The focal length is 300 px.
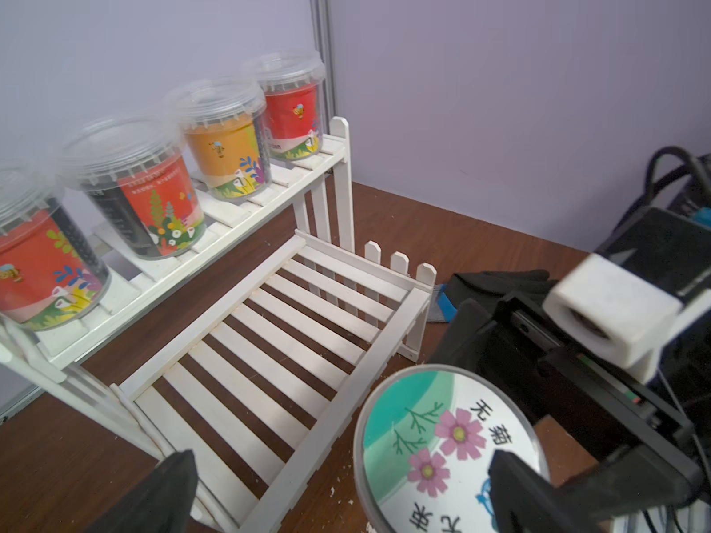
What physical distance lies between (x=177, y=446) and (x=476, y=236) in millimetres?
596

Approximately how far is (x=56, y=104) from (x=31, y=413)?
0.42 m

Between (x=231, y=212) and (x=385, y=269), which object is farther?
(x=385, y=269)

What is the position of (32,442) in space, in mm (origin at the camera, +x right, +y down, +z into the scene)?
(-458, 231, 372)

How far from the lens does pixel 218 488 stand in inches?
8.61

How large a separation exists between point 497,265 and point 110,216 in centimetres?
57.5

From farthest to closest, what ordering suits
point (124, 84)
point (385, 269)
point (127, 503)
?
1. point (124, 84)
2. point (385, 269)
3. point (127, 503)

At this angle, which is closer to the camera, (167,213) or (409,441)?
(409,441)

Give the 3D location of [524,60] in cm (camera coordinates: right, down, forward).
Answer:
(27.4, -31.4, 54.1)

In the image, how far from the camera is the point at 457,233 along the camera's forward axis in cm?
64.5

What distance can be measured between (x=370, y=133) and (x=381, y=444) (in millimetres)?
745

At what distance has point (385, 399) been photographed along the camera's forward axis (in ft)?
0.48

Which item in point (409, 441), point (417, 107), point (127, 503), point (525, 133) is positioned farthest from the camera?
point (417, 107)

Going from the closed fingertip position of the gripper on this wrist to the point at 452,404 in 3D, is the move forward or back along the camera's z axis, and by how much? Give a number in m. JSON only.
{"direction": "forward", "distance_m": 0.049}

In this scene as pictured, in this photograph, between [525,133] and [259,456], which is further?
[525,133]

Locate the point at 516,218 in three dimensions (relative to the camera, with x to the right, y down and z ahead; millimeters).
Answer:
(341, -92, 679)

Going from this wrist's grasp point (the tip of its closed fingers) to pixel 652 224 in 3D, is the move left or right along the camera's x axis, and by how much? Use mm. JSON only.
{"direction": "right", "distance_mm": 115}

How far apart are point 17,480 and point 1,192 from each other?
455 mm

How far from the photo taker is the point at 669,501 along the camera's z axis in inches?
4.93

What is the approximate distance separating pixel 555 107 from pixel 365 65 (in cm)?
38.1

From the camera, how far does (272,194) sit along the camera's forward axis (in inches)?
9.56

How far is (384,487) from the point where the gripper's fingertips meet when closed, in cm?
4.8

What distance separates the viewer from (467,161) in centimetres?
67.5

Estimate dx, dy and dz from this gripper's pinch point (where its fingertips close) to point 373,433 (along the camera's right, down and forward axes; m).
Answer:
(0.016, 0.016, 0.046)

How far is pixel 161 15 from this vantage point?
17.86 inches

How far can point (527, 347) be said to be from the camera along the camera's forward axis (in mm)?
200

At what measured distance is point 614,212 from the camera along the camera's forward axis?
0.58 m
